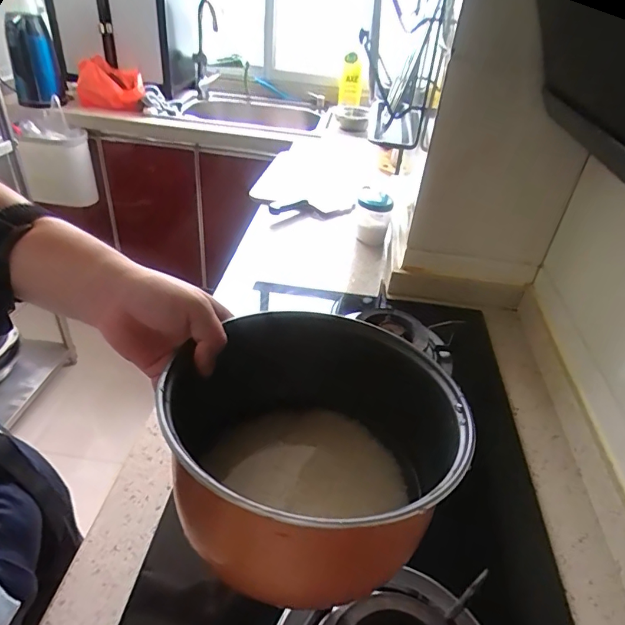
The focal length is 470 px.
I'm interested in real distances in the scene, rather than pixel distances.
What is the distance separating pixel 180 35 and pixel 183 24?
0.041 m

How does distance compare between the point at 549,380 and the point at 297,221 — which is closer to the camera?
the point at 549,380

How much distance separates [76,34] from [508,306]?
174.5 centimetres

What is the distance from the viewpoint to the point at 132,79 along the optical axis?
166.2 cm

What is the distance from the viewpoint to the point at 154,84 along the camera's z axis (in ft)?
5.603

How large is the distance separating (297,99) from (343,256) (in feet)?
3.622

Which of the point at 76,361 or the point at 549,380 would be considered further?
the point at 76,361

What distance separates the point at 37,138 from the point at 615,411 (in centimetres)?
180.8

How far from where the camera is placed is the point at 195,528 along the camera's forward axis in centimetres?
29.0

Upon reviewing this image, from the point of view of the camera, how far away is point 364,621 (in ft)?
1.303

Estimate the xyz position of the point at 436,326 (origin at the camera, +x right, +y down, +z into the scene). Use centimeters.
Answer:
(17.8, 2.1, 67.3)

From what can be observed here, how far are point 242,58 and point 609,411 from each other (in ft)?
5.919

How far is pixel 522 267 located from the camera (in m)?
0.835

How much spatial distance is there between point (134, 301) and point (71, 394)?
1.669 meters

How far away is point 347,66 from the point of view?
174.0 centimetres

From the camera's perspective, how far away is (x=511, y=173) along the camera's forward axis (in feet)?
2.908

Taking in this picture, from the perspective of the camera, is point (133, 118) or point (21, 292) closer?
point (21, 292)

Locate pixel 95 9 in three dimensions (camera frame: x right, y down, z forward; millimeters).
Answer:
(-756, -1058, 1643)

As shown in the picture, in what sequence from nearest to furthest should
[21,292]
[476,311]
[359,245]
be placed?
[21,292], [476,311], [359,245]

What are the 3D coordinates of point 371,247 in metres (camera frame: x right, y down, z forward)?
(0.128, -0.139, 1.017)

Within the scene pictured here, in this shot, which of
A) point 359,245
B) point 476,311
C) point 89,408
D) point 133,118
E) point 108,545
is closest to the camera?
point 108,545

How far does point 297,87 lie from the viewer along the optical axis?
6.450 feet

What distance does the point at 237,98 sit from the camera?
6.244 ft
